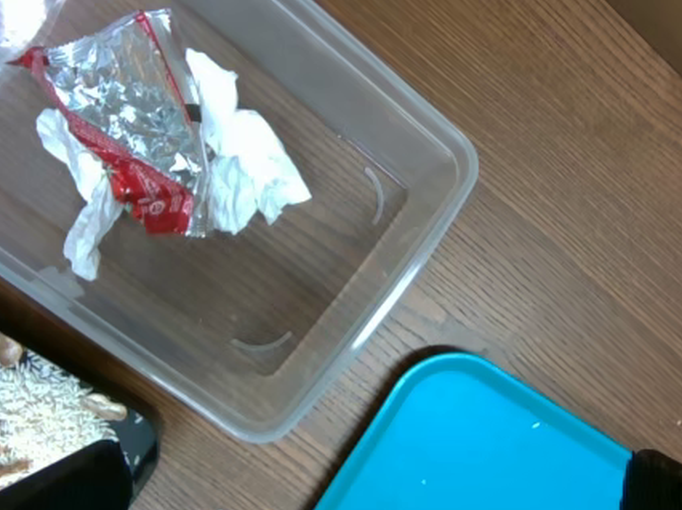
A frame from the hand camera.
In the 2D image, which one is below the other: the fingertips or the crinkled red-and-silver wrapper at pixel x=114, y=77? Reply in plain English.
In the 2D image, the fingertips are below the crinkled red-and-silver wrapper at pixel x=114, y=77.
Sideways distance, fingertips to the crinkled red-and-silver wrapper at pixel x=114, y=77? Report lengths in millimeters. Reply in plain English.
The TCP must translate sideways to align with the crinkled red-and-silver wrapper at pixel x=114, y=77, by 139mm to the left.
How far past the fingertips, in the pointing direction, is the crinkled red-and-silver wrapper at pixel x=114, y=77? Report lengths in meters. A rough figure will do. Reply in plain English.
The forward offset of the crinkled red-and-silver wrapper at pixel x=114, y=77 from the gripper's fingertips along the approach axis is 0.22m.
